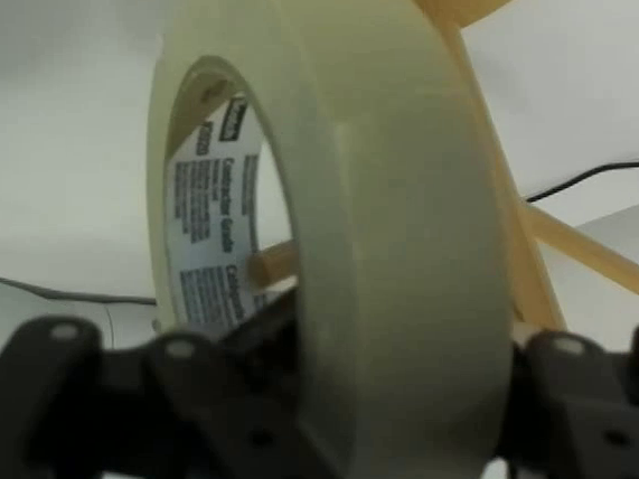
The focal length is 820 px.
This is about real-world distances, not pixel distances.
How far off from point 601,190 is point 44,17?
431 mm

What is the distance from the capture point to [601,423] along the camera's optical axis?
0.352 feet

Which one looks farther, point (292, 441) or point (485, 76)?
point (485, 76)

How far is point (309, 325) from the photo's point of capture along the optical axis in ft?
0.44

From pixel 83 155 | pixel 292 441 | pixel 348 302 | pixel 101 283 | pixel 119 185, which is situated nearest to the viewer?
pixel 292 441

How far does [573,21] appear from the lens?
1.414ft

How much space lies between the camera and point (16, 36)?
1.123 ft

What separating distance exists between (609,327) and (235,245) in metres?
0.56

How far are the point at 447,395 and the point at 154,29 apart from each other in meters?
0.28

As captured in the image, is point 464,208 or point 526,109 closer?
point 464,208

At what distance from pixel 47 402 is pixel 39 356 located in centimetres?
1.1

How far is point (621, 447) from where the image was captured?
0.10 meters

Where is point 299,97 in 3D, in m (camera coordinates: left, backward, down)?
(0.003, -0.131, -0.023)

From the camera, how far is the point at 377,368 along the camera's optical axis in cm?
12.5

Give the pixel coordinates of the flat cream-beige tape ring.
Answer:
(410,152)

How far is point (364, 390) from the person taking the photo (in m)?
0.12

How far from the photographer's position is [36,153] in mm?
432

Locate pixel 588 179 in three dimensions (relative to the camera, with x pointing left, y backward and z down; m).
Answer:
(-0.180, -0.600, -0.042)
